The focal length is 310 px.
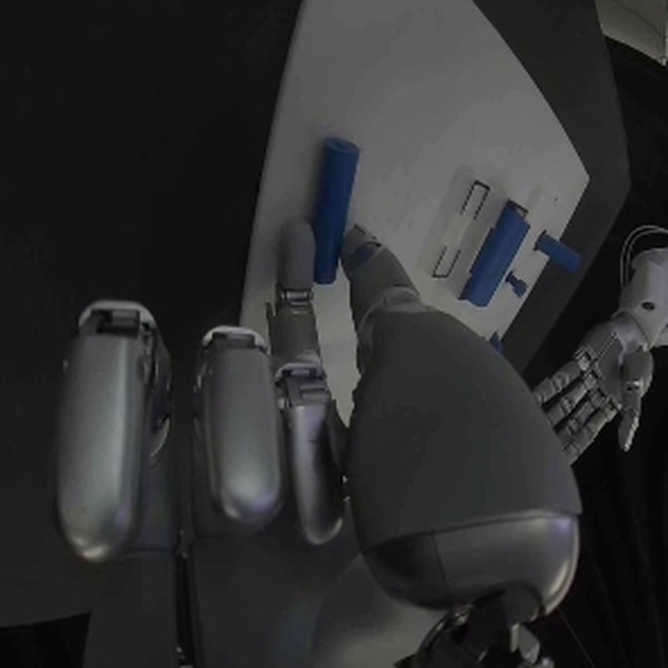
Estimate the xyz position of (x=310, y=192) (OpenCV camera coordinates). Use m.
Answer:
(-0.010, -0.046, 0.119)

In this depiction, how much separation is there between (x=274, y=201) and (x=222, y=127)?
0.103 feet

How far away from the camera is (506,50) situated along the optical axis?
0.124 meters

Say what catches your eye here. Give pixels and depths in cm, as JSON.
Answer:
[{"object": "bar", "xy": [335, 204], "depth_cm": 11.2}, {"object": "board", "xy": [418, 59], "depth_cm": 10.6}]

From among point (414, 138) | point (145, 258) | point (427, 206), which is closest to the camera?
point (145, 258)

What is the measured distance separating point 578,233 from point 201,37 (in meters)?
0.521

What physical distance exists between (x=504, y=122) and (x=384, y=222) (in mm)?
99

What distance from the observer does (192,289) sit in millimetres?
118

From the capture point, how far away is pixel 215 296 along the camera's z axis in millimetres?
126

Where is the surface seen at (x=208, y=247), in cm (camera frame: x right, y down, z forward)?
(-4.9, -2.7, 11.1)

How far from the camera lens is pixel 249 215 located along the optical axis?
0.113 m

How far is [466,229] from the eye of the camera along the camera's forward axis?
0.576 feet

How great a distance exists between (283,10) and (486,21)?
10.8 cm

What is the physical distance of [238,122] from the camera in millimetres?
90

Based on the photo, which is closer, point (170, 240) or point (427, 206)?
point (170, 240)

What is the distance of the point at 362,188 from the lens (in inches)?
5.20

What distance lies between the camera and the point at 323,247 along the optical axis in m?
0.124

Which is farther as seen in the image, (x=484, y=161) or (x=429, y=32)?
(x=484, y=161)
